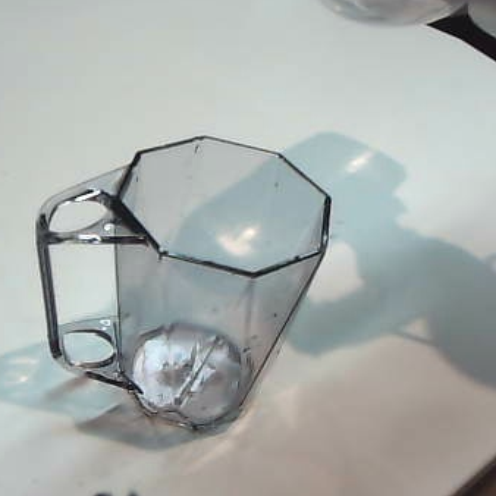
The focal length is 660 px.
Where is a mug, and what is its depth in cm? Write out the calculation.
Position in the image: (216, 226)
Opposite edges: (109, 382), (226, 140)
Apparent size = √((226 − 109)² + (382 − 140)²) = 269 px
Actual size ≈ 11.3 cm
Depth = focal length × actual size ÷ apparent size = 660 × 11.3 ÷ 269 = 27.7 cm
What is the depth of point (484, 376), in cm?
33.4
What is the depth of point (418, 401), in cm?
31.6
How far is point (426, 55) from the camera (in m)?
0.620
